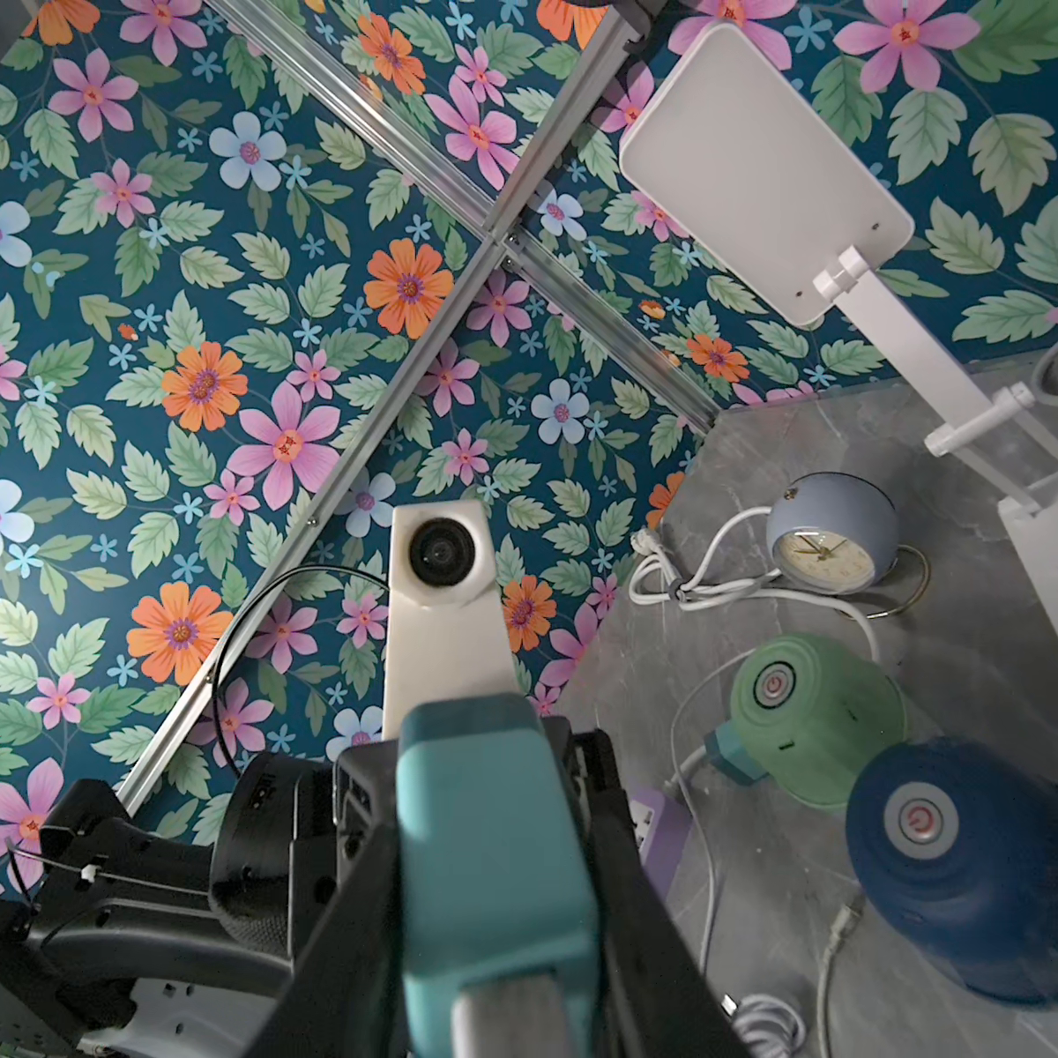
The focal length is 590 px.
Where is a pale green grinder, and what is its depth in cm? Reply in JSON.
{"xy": [815, 703], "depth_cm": 32.6}
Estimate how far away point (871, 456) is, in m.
0.56
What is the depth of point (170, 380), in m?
0.72
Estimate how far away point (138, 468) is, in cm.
71.4
